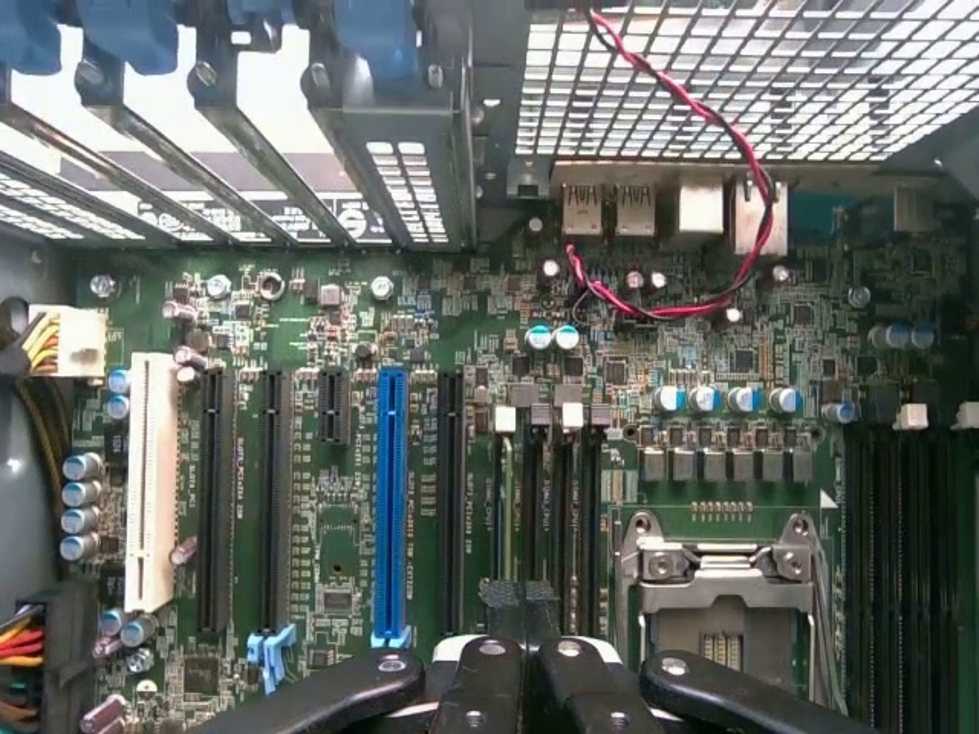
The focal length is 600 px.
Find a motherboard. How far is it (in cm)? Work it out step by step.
Location: (392, 435)
Endpoints: (106, 483), (846, 456)
Span in the image = √((846 − 106)² + (483 − 456)²) = 740 px
Real span ≈ 26.4 cm
Depth = focal length × real span ÷ span in the image = 600 × 26.4 ÷ 740 = 21.4 cm
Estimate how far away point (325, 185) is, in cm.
15.3
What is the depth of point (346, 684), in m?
0.091
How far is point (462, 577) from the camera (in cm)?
20.8
